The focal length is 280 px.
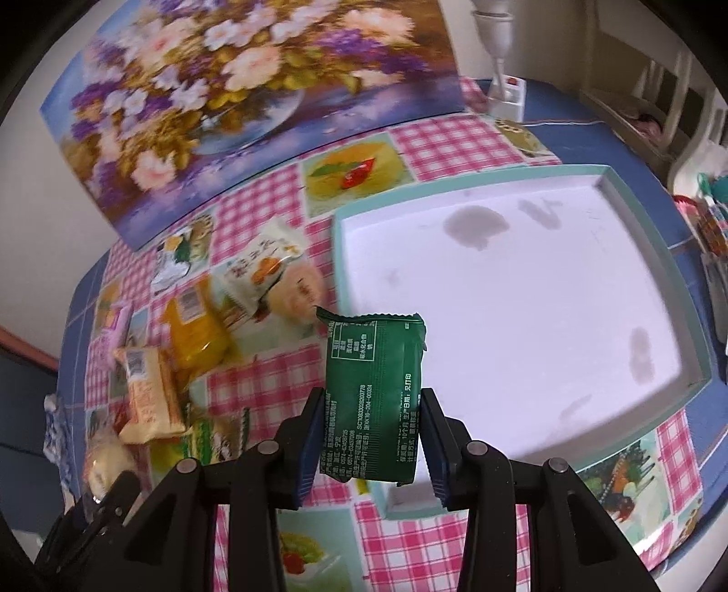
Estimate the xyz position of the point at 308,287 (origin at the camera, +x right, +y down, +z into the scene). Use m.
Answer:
(-0.046, -0.025, 0.211)

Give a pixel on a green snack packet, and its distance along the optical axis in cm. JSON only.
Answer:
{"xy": [373, 392], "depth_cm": 11.1}

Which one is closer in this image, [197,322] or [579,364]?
[579,364]

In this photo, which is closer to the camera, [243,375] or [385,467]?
[385,467]

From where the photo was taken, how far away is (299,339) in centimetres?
22.1

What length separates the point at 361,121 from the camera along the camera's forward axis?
11.54 inches

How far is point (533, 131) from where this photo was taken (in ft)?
0.816

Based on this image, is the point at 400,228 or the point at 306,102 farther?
the point at 306,102

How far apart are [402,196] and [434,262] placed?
2.48 inches

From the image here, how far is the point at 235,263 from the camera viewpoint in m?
0.246

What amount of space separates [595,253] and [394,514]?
256 millimetres

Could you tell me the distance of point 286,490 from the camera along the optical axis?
6.2 cm

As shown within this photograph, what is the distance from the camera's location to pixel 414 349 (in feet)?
0.377

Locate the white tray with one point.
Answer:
(683, 292)

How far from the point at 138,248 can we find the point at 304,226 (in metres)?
0.374

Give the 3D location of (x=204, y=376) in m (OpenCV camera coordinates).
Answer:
(-0.159, 0.054, 0.233)

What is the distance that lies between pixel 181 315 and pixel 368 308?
166mm

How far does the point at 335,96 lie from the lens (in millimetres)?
262

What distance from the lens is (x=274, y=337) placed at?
0.228m
